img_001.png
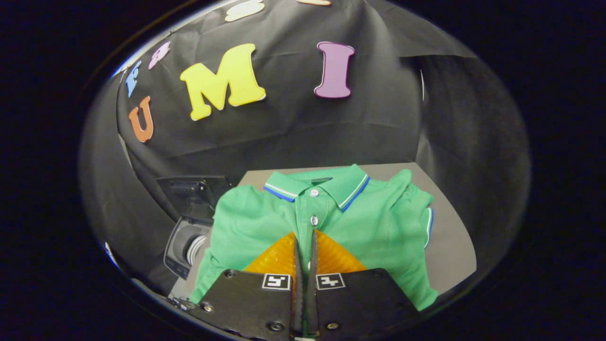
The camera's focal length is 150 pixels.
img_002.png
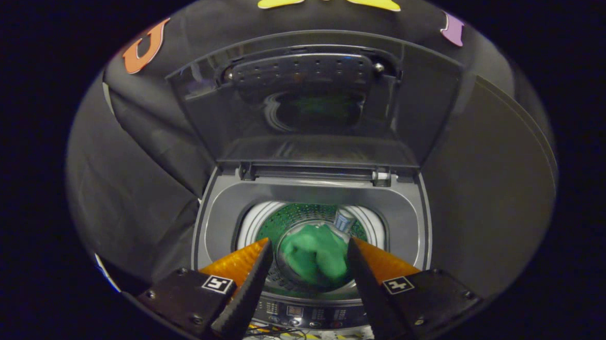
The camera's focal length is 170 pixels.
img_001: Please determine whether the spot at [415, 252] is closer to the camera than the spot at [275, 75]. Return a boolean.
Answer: true
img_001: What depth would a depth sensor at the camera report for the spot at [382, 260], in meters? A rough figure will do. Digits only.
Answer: 0.11
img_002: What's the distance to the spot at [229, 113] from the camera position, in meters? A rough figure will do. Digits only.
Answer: 0.19
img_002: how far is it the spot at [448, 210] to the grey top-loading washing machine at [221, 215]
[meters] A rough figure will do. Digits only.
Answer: 0.37
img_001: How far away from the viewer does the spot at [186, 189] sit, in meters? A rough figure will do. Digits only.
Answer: 0.34
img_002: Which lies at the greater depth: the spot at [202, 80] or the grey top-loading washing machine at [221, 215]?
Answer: grey top-loading washing machine at [221, 215]
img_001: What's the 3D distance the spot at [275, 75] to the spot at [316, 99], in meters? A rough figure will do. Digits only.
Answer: 0.20
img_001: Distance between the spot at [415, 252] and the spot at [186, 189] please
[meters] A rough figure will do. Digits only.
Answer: 0.52
